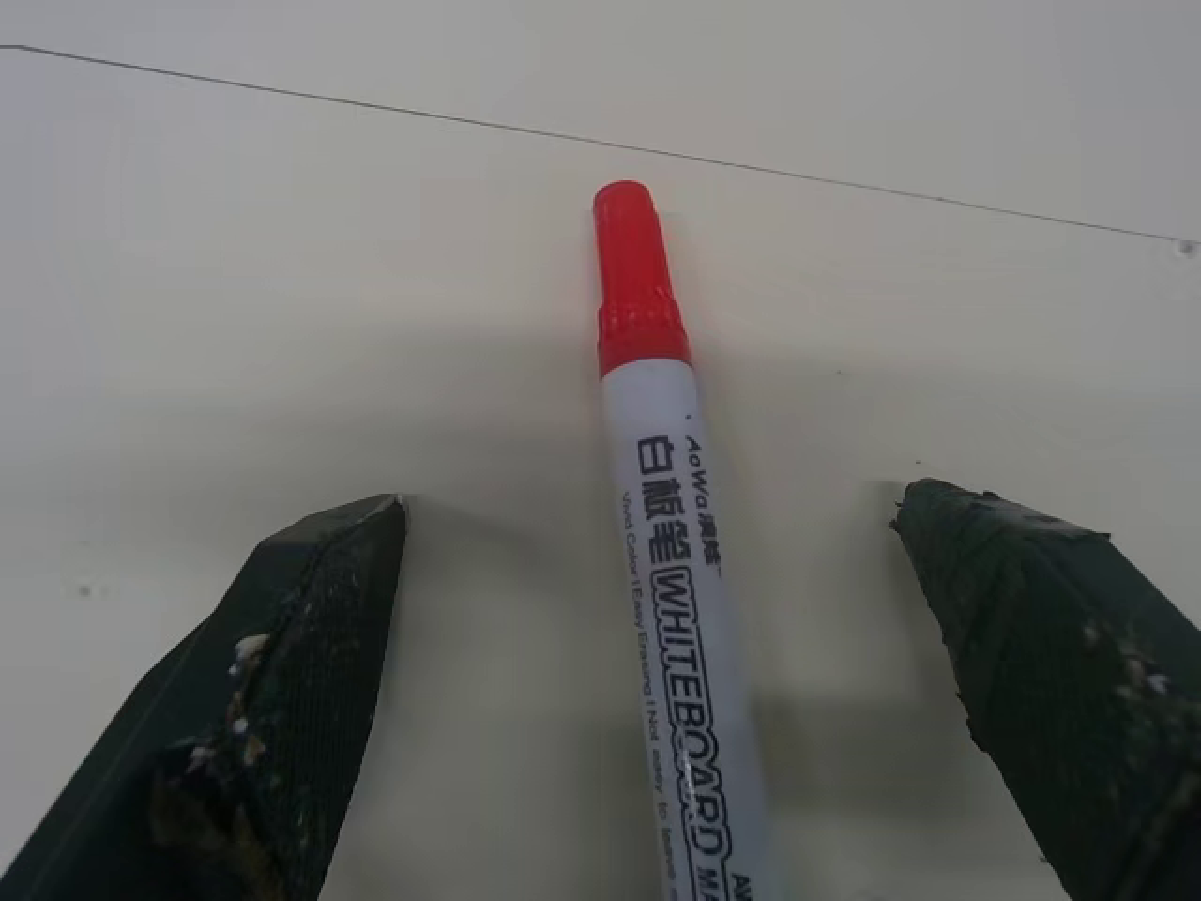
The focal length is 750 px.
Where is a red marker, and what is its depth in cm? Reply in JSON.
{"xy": [702, 749], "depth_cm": 8.6}
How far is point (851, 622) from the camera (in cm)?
10.3
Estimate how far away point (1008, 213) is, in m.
0.135
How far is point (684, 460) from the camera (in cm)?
9.8
